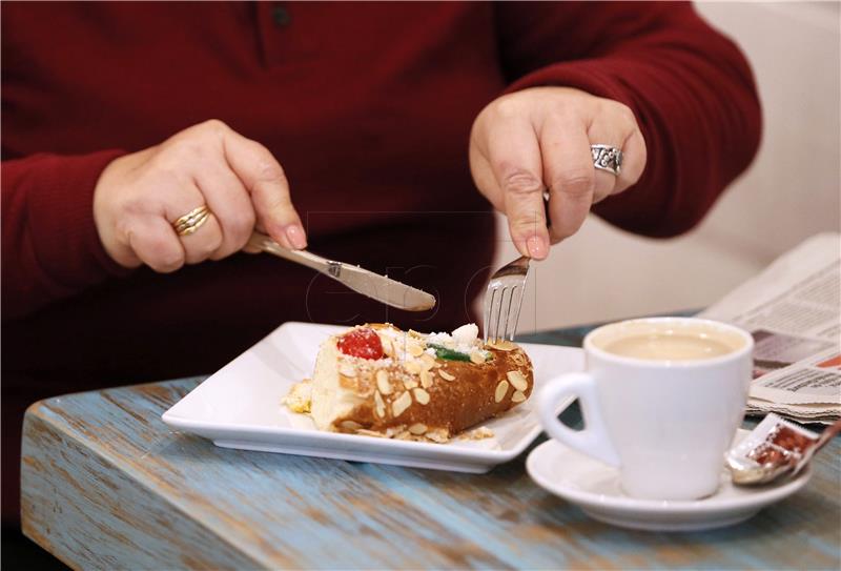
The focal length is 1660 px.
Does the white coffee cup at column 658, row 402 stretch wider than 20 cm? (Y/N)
N
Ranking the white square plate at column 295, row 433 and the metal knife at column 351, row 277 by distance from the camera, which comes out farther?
The metal knife
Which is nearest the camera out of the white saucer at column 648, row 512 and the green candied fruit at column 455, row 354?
The white saucer
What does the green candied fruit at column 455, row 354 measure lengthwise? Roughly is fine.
4 cm
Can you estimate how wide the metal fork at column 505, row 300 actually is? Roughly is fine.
2 cm
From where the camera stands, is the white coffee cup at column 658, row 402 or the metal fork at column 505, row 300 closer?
The white coffee cup
